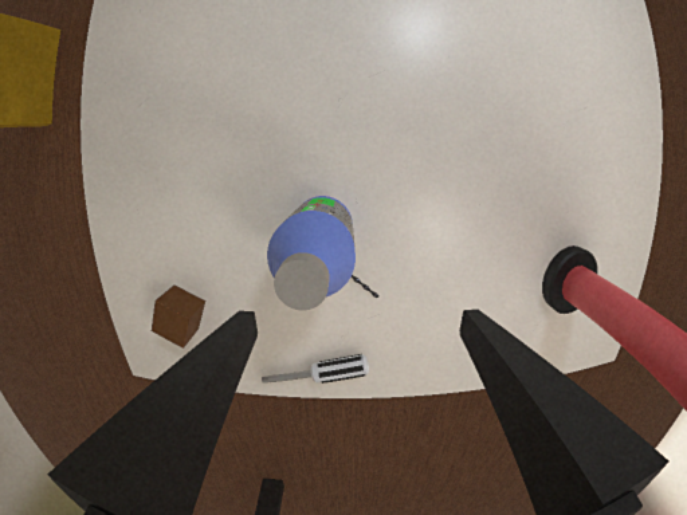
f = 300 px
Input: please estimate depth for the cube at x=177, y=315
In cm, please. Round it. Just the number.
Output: 29
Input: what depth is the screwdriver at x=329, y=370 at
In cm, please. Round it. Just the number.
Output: 34
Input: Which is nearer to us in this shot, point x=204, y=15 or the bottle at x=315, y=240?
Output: bottle at x=315, y=240
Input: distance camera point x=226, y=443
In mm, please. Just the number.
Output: 1538
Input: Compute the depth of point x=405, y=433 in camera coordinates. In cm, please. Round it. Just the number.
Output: 147
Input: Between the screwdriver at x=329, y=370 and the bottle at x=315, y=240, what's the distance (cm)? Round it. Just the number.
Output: 21
